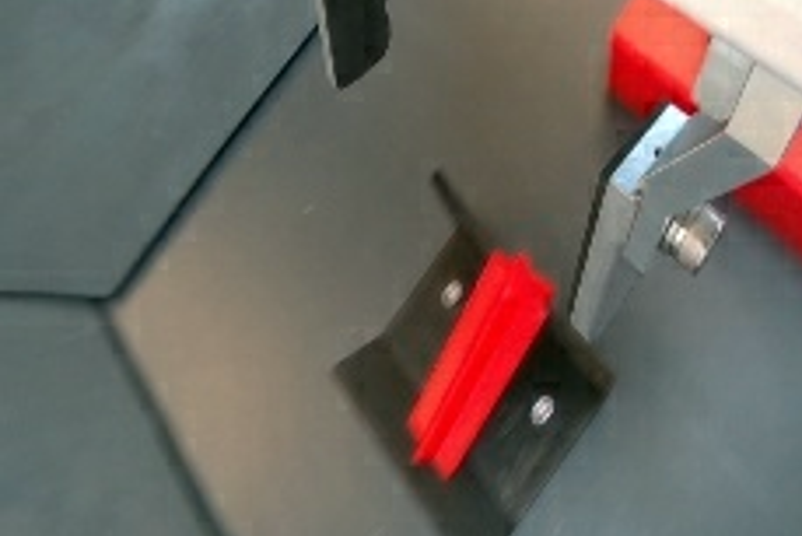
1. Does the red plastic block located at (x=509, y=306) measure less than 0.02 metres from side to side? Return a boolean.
false
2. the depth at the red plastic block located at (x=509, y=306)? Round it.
Roughly 0.26 metres.
